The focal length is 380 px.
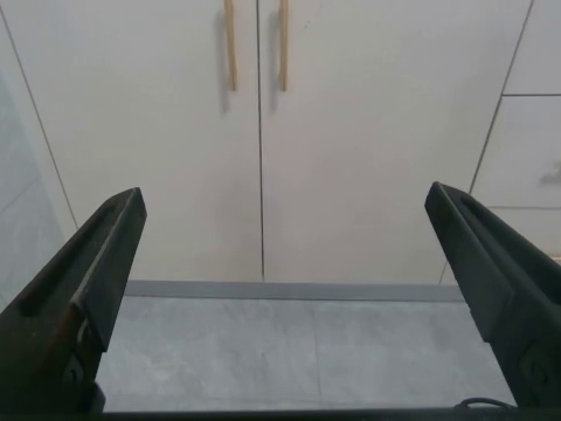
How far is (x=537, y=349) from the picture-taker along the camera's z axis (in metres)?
0.078

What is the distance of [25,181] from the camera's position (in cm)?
68.1

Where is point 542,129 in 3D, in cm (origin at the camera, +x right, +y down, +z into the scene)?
(46.6, -14.4, 69.1)

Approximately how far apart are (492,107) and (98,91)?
26.73 inches

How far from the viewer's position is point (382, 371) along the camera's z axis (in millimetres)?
846

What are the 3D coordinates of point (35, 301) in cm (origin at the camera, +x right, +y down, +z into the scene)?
(-5.1, 1.9, 7.6)

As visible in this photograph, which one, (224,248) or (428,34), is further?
(224,248)

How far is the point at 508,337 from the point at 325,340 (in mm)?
863

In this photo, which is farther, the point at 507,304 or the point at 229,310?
the point at 229,310

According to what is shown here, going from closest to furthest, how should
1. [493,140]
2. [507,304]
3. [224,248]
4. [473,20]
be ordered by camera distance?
[507,304] → [473,20] → [493,140] → [224,248]

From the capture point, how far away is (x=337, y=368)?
847 mm

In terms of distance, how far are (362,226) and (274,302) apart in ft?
1.076

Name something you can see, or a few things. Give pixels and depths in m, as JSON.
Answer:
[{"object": "double cabinet doors", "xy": [257, 129], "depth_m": 0.683}]

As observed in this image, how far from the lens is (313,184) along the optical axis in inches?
29.42

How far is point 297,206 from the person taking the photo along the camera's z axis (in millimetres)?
776

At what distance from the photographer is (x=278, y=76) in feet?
2.066

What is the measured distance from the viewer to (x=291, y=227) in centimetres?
80.7

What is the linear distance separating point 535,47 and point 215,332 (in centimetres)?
84.0
